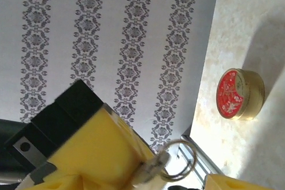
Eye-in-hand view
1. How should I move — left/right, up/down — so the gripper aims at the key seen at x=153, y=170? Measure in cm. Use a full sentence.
Along its own axes, the gripper should go toward the key seen at x=153, y=170 by 0.4 centimeters to the right and 1.1 centimeters up.
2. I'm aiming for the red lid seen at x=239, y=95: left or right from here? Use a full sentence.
With the gripper as reference, the red lid seen at x=239, y=95 sits to the right.
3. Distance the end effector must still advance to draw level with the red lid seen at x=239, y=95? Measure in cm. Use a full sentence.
Projected onto the approach axis, the distance from the fingertips to the red lid seen at x=239, y=95 comes to 29.8 centimeters.
